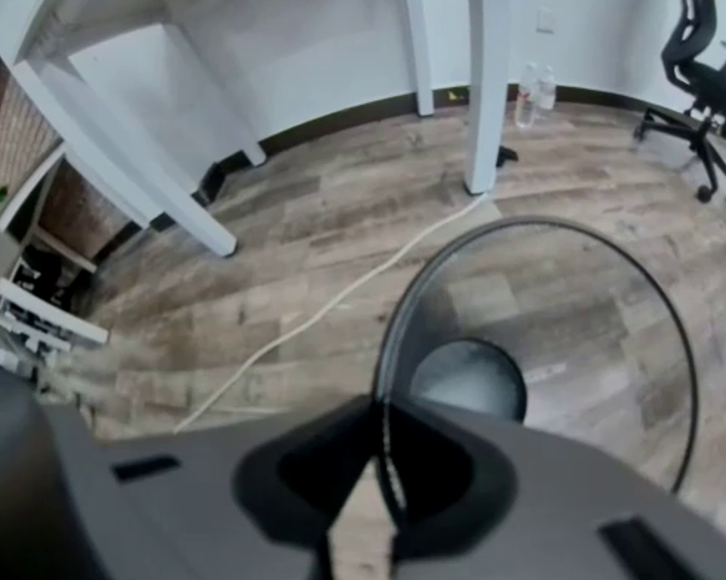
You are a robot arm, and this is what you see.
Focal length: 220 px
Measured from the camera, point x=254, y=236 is 643 mm away.
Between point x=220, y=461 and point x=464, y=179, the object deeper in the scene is point x=464, y=179.
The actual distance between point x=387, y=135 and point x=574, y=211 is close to 661 mm.
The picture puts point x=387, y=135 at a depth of 713 mm.
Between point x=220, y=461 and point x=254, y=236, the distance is 698 mm.
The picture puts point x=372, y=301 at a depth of 441 mm.
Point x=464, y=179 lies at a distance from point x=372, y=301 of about 418 mm.
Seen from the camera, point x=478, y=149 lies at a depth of 377 mm.
